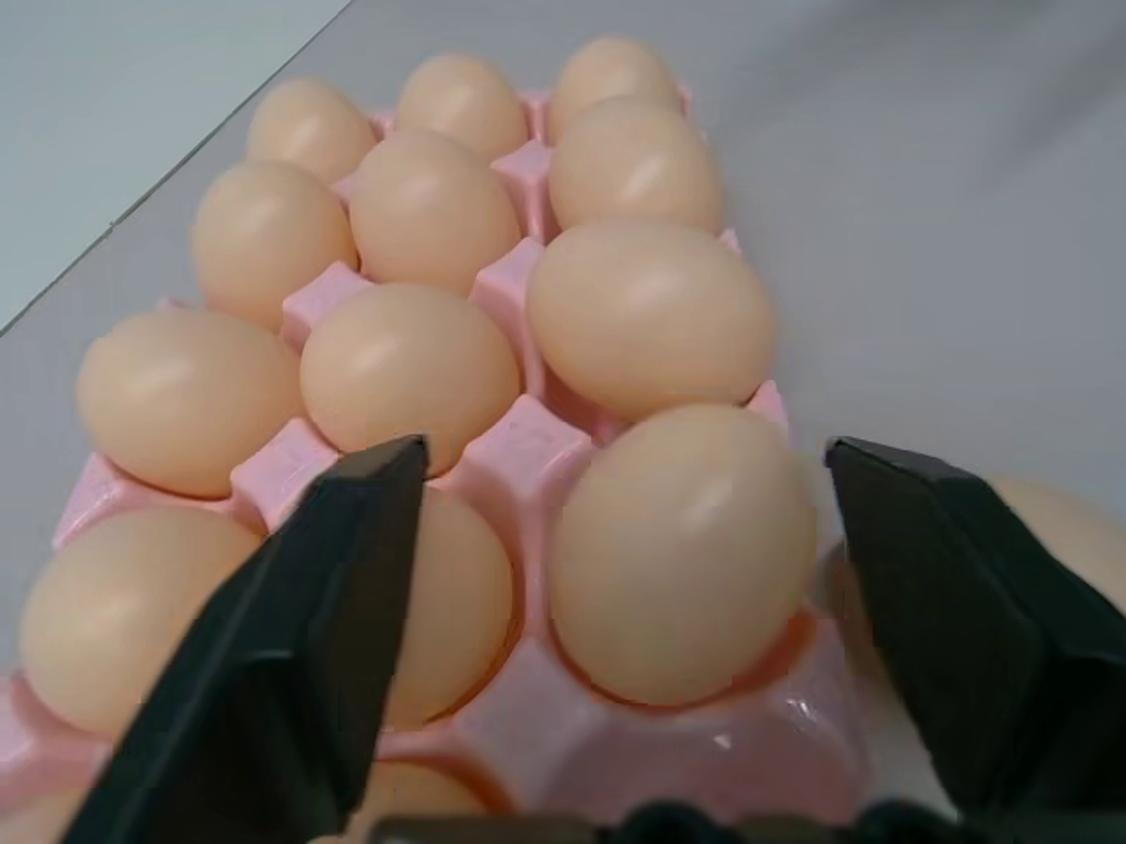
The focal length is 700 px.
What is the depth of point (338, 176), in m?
0.18
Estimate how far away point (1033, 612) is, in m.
0.06
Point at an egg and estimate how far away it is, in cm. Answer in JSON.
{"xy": [185, 391], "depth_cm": 12.5}
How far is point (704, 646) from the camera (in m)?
0.09
